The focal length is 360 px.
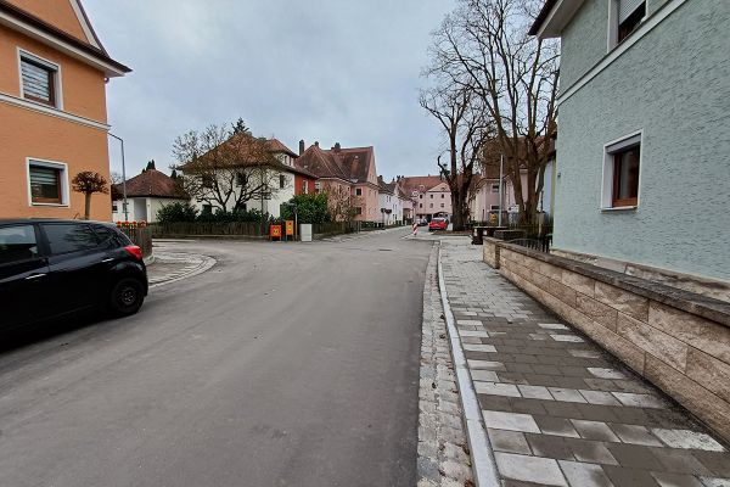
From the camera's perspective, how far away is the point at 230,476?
2381 mm

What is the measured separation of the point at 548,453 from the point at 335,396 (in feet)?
5.97

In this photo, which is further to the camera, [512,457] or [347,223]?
[347,223]

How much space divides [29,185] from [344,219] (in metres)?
25.9

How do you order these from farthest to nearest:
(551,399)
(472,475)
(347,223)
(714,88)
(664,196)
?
1. (347,223)
2. (664,196)
3. (714,88)
4. (551,399)
5. (472,475)

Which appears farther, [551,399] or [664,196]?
[664,196]

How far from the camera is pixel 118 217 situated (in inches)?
1578

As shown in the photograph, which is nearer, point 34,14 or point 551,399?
point 551,399

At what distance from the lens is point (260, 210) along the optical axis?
111 feet

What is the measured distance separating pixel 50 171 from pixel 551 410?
14.5 meters

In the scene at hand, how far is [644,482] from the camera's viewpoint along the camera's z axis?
2.15 meters

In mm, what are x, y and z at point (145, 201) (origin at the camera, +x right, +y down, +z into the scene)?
(-22749, -4348, 37719)

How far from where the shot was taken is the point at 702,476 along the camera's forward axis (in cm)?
222

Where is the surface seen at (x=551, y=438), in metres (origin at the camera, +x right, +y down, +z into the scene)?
(1.34, 1.40, 2.61)

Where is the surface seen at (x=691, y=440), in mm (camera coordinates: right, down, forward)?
(2315, 1392, 2580)

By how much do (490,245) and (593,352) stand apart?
25.2 feet

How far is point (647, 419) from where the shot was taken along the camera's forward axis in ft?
9.34

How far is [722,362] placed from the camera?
2592 mm

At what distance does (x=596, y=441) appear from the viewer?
2.57 m

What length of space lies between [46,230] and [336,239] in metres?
22.8

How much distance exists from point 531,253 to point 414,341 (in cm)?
354

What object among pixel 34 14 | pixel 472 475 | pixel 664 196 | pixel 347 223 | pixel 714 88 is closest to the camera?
pixel 472 475

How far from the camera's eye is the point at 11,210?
32.9 ft
